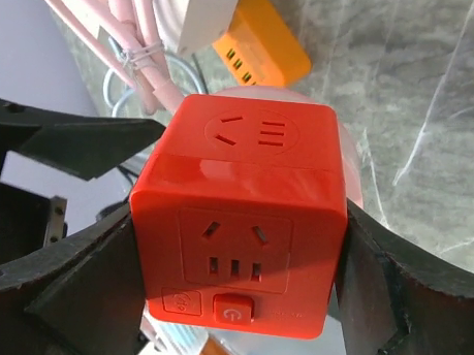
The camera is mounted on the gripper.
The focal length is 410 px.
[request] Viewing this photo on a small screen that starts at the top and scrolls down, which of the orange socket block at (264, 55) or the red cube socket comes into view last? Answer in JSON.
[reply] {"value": "the red cube socket"}
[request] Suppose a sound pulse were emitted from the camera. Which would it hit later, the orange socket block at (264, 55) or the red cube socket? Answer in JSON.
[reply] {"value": "the orange socket block"}
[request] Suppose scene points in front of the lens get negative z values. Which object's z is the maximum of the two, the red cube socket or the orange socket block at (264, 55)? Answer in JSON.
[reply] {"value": "the red cube socket"}
